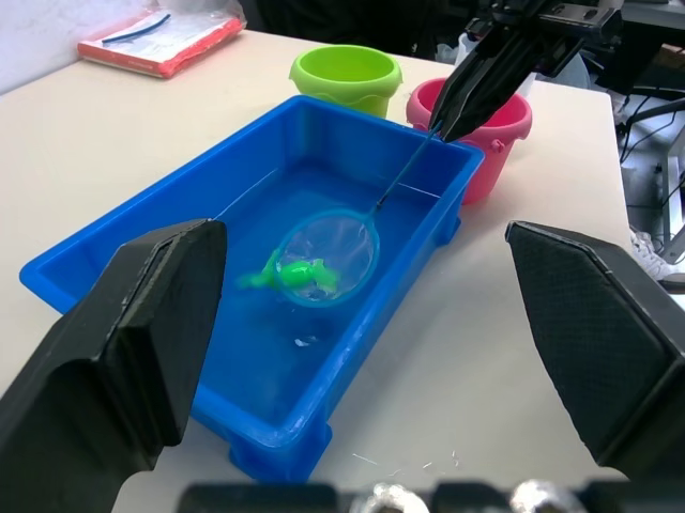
I wonder if the green toy fish is further away from the camera than the surface at [641, 441].

yep

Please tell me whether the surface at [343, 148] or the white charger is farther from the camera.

I don't see a white charger.

The surface at [330, 98] — depth?

The surface at [330, 98] is at a depth of 15.0 inches.

